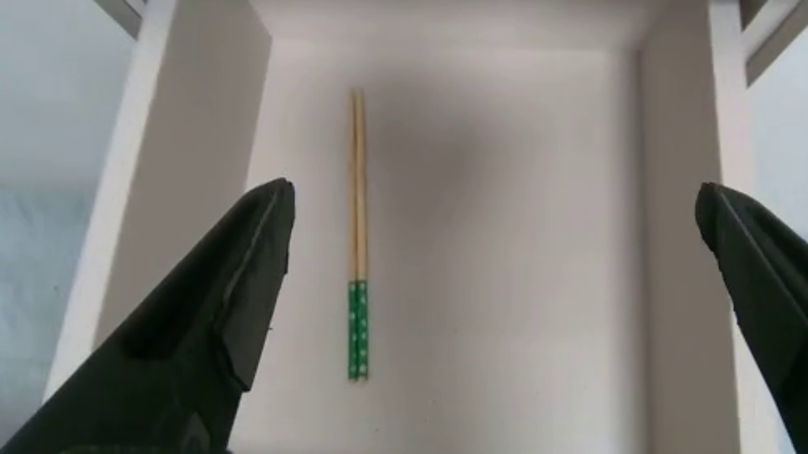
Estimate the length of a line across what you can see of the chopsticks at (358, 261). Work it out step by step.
Actual span ~ 21.9 cm
Endpoints: (358, 90), (358, 380)
Apparent span = 380 - 90 = 290 px
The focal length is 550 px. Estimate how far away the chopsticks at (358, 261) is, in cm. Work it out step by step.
Depth = focal length * actual span / apparent span = 550 * 21.9 / 290 = 41.5 cm
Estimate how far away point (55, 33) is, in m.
0.328
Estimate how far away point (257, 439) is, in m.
0.386
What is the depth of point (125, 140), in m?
0.305
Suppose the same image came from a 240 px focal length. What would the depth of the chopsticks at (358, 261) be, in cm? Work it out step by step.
Depth = focal length * actual span / apparent span = 240 * 21.9 / 290 = 18.1 cm
